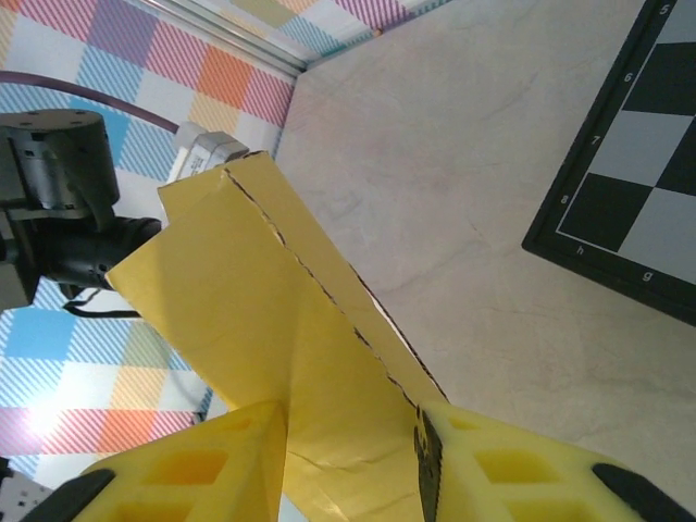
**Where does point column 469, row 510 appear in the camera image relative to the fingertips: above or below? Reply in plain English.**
In the camera image, point column 469, row 510 is below the fingertips.

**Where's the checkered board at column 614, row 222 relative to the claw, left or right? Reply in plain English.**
For the checkered board at column 614, row 222, it's right.

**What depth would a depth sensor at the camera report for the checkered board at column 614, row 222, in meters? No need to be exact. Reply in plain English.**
Its depth is about 0.24m.

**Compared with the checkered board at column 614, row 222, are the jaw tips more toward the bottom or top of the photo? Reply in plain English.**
The jaw tips are nearer the bottom of the photo than the checkered board at column 614, row 222.

